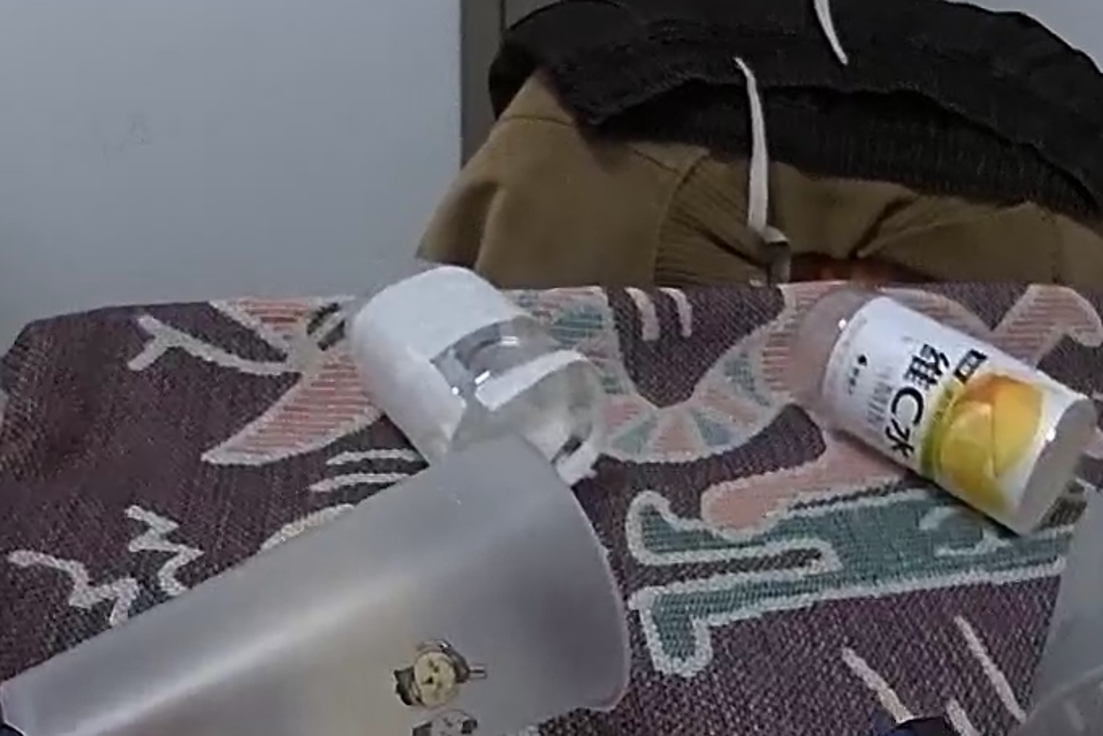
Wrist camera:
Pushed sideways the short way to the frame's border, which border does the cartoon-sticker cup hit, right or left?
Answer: left
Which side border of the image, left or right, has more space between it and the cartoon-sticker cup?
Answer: right
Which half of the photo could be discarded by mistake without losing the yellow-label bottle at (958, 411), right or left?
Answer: left
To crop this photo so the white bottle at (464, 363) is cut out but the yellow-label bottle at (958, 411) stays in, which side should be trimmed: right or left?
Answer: left
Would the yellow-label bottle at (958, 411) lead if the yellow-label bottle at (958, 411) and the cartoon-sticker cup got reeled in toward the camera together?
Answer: no
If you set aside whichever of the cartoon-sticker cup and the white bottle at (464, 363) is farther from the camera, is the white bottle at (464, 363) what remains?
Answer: no
